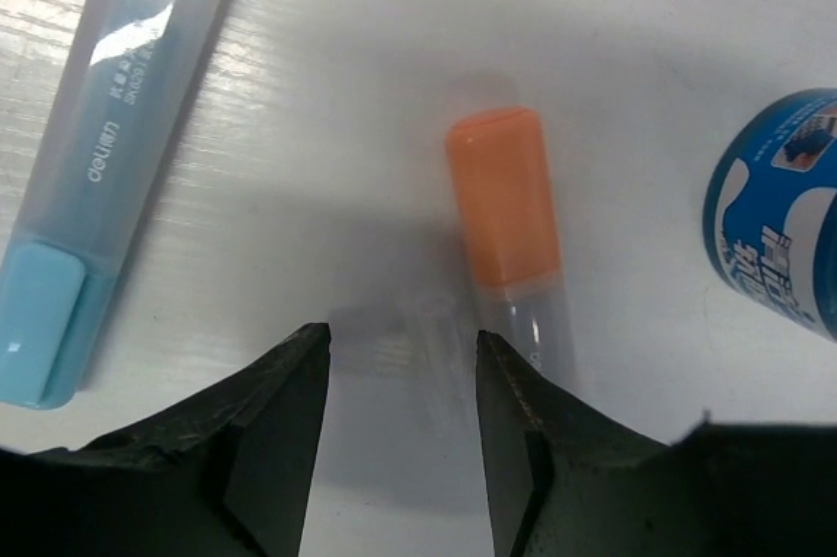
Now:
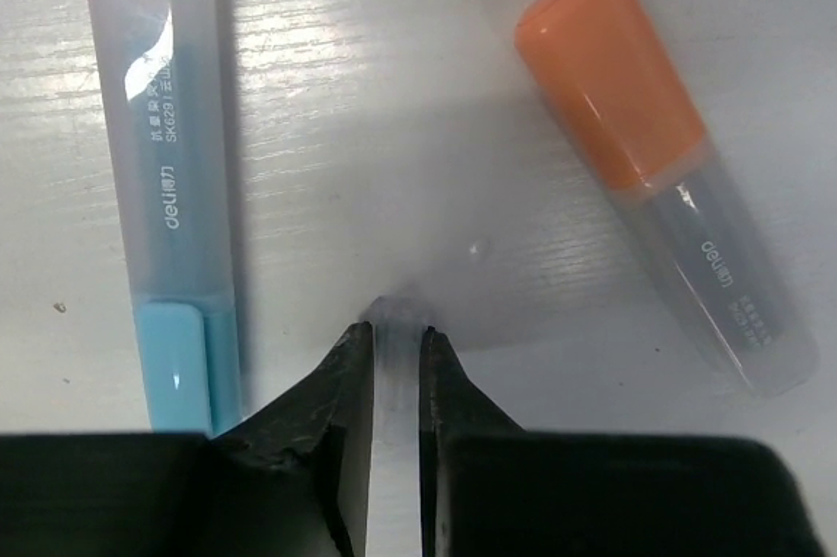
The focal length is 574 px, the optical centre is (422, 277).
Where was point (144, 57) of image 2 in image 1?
[136, 22]
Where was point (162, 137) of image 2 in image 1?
[120, 96]
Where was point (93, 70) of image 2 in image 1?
[70, 10]
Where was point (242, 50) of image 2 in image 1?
[222, 52]
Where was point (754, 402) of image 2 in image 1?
hidden
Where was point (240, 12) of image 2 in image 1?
[234, 21]
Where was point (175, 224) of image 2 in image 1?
[96, 178]
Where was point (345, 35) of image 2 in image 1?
[317, 78]
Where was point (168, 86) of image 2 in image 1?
[147, 55]
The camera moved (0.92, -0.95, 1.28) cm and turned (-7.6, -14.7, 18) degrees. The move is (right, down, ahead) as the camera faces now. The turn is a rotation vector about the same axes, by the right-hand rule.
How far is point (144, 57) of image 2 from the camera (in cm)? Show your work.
In image 1: (136, 22)
Lens distortion: small
Without the rotation = (136, 22) rotated by (7.6, 14.7, -18) degrees = (219, 35)
Shift in x = 219 − 144 = 75 px
Pixels from centre = 219 − 422 = -203 px
Depth = (focal length × move right − pixels from centre × move ahead) / shift = (574 × 0.92 − (-203) × 1.28) / 75 = (528.08 − (-259.84)) / 75 = 787.92 / 75 = 10.5 cm
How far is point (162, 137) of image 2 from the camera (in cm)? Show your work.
In image 1: (120, 96)
Lens distortion: small
Without the rotation = (120, 96) rotated by (7.6, 14.7, -18) degrees = (231, 109)
Shift in x = 231 − 162 = 69 px
Pixels from centre = 231 − 422 = -191 px
Depth = (focal length × move right − pixels from centre × move ahead) / shift = (574 × 0.92 − (-191) × 1.28) / 69 = (528.08 − (-244.48)) / 69 = 772.56 / 69 = 11.2 cm
